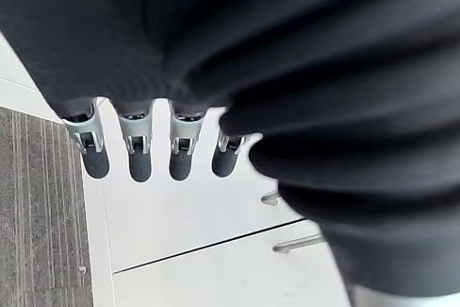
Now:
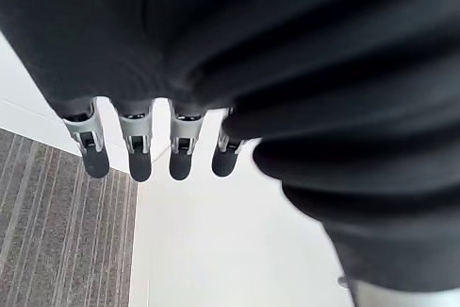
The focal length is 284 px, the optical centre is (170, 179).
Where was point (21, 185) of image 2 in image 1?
out of view
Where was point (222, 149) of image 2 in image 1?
on the gripper
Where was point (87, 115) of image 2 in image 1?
on the gripper
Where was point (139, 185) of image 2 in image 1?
hidden
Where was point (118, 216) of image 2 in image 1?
[65, 170]
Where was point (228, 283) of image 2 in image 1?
[182, 213]
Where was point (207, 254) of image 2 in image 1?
[162, 193]
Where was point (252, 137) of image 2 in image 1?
on the gripper
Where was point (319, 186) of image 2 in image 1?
on the gripper
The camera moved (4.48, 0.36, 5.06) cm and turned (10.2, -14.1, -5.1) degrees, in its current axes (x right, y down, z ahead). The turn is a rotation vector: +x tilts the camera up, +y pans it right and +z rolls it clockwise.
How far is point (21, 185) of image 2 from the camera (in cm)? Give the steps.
Match in image 1: out of view, so can't triangulate
Estimated depth ≈ 59.8 cm
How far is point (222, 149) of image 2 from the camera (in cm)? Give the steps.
Match in image 1: it moves with the camera, so can't triangulate
Estimated depth ≈ 15.0 cm
